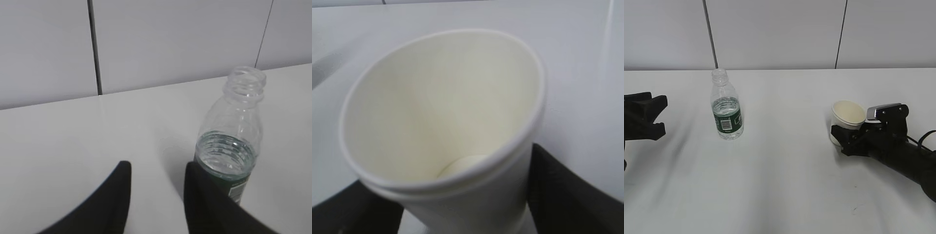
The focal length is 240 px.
Which lies at the greater depth: the bottle near x=231, y=141 or pixel x=289, y=39? -> Pixel x=289, y=39 is the more distant one.
How far off is pixel x=51, y=154 from whoever took this picture? No need to be exact. -> It's about 0.35 m away.
How far does the camera sit from pixel x=219, y=189? No need to be exact. -> It's roughly 0.09 m from the lens.
how about pixel x=241, y=28, is it farther than 1 m from the camera -> No
How much deeper does pixel x=285, y=30 sit in the image than pixel x=54, y=59? No need to be exact. -> About 0.16 m.
